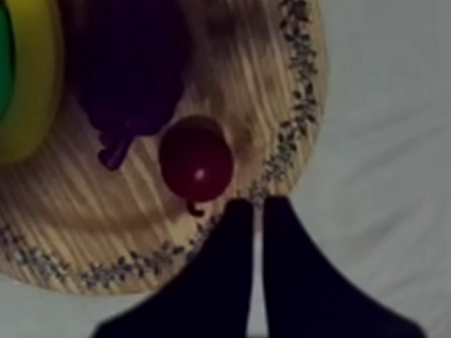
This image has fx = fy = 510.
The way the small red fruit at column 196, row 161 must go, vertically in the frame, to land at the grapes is up.
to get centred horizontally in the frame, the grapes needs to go right.
